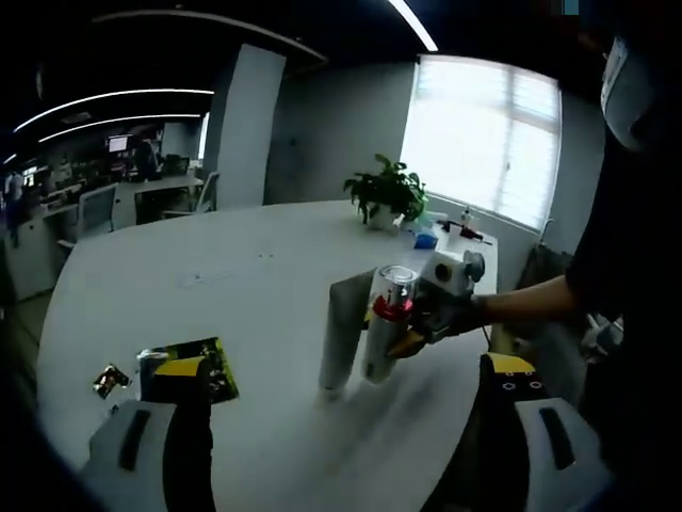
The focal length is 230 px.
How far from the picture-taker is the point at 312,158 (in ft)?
10.61

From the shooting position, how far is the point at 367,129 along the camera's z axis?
2624 mm

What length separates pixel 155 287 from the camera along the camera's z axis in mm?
376

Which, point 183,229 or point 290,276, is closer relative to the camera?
point 290,276

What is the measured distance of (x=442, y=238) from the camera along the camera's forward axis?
1158 mm

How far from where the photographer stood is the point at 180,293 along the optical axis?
1.265ft

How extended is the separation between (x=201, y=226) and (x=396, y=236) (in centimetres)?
83.8

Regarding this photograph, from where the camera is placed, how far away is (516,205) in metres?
1.82

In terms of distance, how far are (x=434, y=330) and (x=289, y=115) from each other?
414.1cm

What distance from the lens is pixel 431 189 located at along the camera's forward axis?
2.39 meters

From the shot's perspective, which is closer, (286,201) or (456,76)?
(456,76)

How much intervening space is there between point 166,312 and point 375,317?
0.39m

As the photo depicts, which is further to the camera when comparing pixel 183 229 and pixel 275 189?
pixel 275 189

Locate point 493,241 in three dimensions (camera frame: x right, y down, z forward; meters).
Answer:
(1.099, -0.107, 1.409)

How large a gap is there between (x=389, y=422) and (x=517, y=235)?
2.40m

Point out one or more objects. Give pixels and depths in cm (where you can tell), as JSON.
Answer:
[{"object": "grey tube", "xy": [343, 331], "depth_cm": 20.6}, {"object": "flat dark sachet", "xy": [208, 363]}, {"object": "white bench", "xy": [213, 288], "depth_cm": 43.4}, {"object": "small foil packet", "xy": [109, 379]}]

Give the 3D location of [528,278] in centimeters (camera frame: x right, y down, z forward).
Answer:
(181.5, 22.7, 169.4)

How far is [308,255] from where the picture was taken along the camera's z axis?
67.4cm
